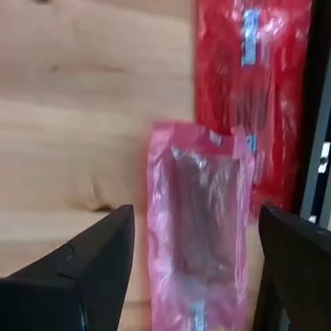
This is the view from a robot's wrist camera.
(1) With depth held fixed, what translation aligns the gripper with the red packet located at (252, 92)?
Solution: right: 27 mm, up: 38 mm
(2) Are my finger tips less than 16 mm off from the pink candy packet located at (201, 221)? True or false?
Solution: false
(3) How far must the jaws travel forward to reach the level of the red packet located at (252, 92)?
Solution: 49 mm
